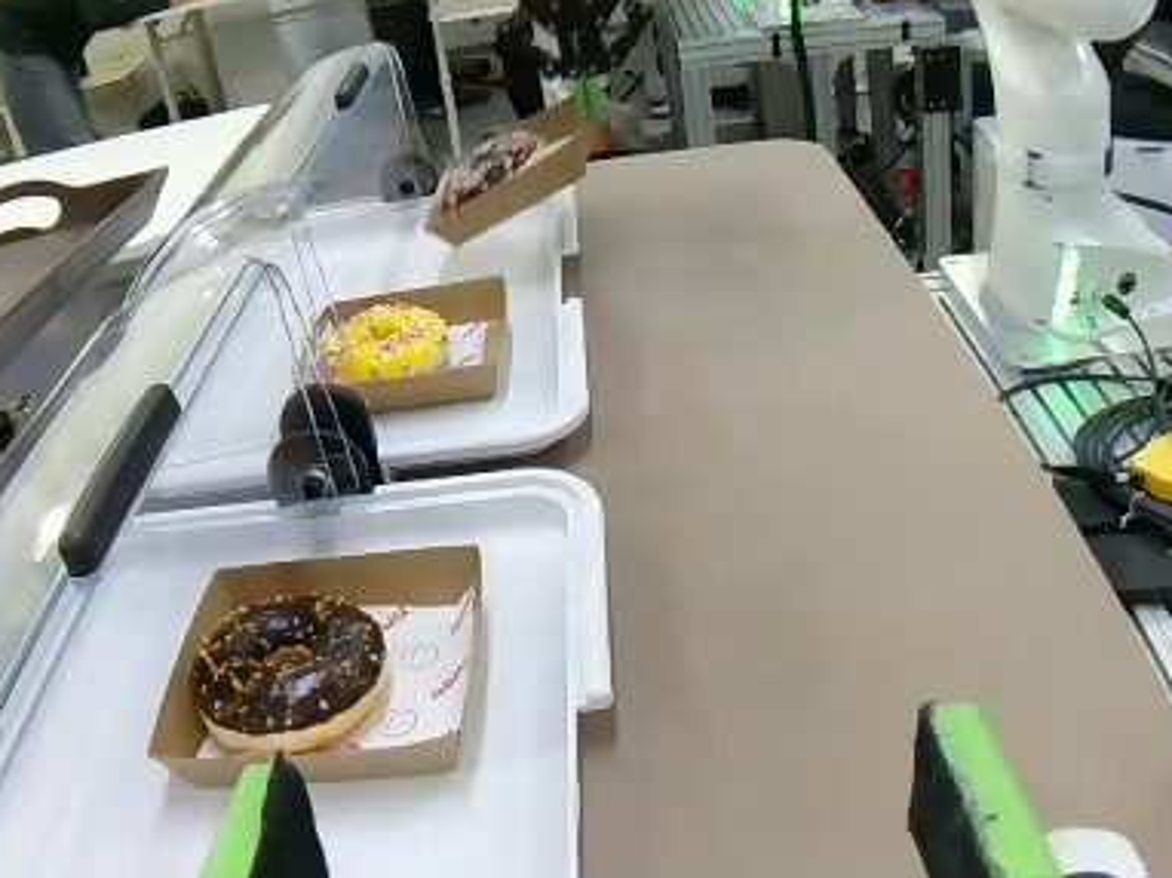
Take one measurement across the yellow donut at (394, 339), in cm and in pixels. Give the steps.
Physical span: about 8.5 cm
Edge pixels: (323, 342), (446, 342)
Span in pixels = 446 - 323 = 123 px
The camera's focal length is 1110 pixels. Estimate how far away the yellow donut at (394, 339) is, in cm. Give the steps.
Distance from the camera = focal length * physical span / span in pixels = 1110 * 8.5 / 123 = 76.7 cm
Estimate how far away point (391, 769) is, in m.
0.455
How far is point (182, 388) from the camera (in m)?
0.403
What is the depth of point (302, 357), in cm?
78.2
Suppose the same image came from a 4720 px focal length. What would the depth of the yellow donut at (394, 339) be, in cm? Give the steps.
Distance from the camera = focal length * physical span / span in pixels = 4720 * 8.5 / 123 = 326.2 cm
